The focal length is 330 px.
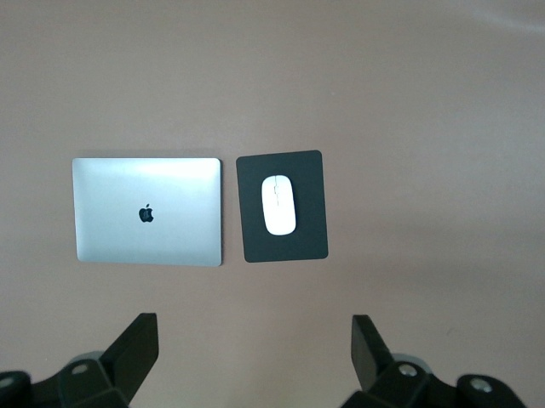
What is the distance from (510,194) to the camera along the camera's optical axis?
599mm

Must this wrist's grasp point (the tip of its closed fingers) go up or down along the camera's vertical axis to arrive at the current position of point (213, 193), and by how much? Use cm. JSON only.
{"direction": "up", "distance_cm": 9.0}

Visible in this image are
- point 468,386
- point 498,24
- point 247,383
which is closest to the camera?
point 468,386

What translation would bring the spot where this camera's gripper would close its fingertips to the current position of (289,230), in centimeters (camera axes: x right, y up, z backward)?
(3.8, 1.9, -46.0)

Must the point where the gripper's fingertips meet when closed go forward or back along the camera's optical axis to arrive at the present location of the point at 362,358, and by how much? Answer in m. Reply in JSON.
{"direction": "back", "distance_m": 0.031}

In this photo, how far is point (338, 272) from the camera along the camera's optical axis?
640mm

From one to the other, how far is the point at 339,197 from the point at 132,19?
1.713 feet

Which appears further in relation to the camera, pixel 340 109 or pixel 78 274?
pixel 78 274

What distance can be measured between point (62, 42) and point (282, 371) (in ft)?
2.58

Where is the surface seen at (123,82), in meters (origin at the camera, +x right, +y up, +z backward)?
(-0.295, 0.246, -0.639)

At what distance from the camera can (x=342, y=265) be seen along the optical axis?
0.64m

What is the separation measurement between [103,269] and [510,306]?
0.81 meters

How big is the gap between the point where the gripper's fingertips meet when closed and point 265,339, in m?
0.54

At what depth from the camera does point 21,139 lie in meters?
0.67

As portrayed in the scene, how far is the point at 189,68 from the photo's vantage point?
0.63 m

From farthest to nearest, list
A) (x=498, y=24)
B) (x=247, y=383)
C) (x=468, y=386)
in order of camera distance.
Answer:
(x=247, y=383) → (x=498, y=24) → (x=468, y=386)

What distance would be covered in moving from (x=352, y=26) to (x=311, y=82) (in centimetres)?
12.3

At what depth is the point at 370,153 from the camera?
0.61 m

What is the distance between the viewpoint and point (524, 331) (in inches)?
24.42

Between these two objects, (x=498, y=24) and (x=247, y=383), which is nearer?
(x=498, y=24)

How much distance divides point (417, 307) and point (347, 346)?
15.8cm

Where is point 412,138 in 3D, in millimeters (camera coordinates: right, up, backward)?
(253, 127, -605)

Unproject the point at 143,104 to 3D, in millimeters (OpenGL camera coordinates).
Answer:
(-257, 202, -640)

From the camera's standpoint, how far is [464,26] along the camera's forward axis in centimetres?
57.9

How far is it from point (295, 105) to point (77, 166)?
450mm

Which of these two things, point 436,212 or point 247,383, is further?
point 247,383

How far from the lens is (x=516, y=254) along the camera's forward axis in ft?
2.00
